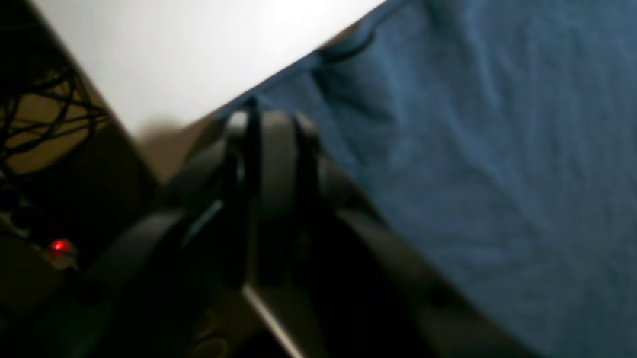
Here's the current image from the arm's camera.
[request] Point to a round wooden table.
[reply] Not in frame.
[request] Where in the image do you see a white table, and how far from the camera (in centimeters)?
[reply] (223, 0), 13.2 cm
[request] how far is the spot at (542, 135) from the spot at (615, 322) in real life
Use centimeters.
[reply] 17.3 cm.
